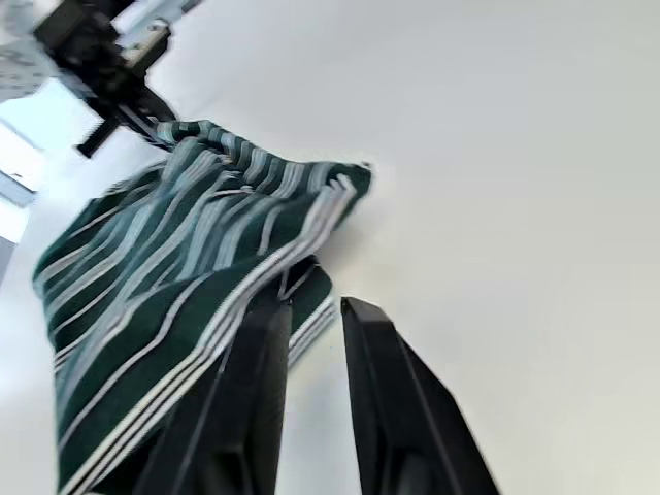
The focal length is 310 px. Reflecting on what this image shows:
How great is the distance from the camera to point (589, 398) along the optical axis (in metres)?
0.11

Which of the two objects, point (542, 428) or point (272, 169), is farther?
point (272, 169)

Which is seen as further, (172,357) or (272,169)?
(272,169)

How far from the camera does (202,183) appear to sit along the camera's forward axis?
25.1cm

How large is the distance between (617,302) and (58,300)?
0.37 m

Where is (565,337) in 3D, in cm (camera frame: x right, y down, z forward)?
(9.3, 2.7, 12.3)

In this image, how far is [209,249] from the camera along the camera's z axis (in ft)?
0.65

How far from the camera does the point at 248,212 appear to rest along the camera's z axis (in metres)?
0.19

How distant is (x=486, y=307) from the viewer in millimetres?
140

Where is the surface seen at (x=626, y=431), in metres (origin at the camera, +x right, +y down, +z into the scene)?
(0.100, 0.055, 0.103)

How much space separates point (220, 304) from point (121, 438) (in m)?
0.08

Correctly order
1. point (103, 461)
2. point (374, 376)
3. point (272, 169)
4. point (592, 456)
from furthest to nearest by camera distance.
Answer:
point (272, 169) → point (103, 461) → point (592, 456) → point (374, 376)

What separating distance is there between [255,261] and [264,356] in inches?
3.86

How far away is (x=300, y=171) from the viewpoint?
0.20 metres

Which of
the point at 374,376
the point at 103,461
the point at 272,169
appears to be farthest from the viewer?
the point at 272,169

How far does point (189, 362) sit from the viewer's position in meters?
0.16

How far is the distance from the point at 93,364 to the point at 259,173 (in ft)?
0.52

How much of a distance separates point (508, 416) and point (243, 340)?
0.357 ft

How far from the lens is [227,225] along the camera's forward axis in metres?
0.20

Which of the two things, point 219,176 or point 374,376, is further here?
point 219,176

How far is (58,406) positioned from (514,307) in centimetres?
24.7

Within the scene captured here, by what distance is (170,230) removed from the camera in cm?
24.2

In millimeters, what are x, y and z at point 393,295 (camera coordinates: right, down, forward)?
(34, 14, 160)
